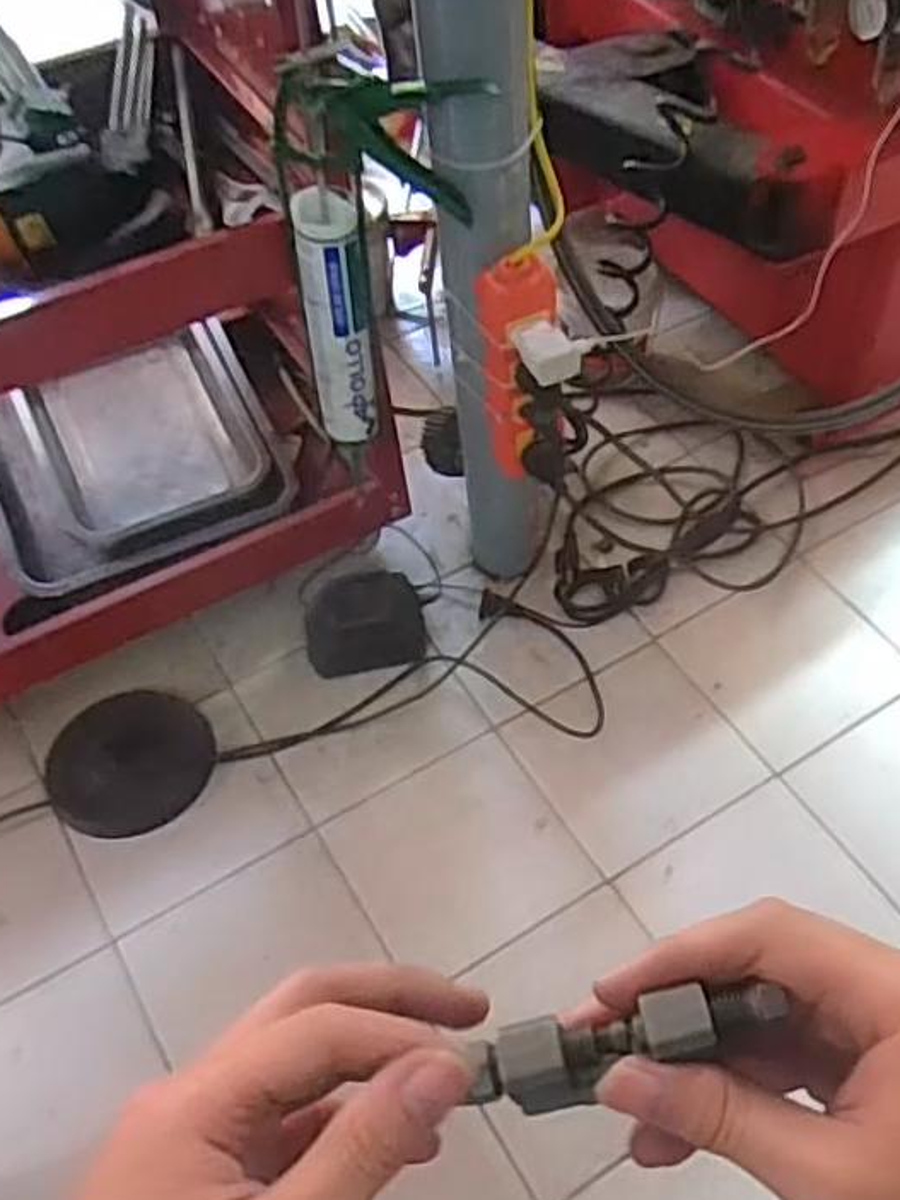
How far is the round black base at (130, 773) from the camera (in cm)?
98.6
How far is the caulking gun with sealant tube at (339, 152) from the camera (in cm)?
80.0
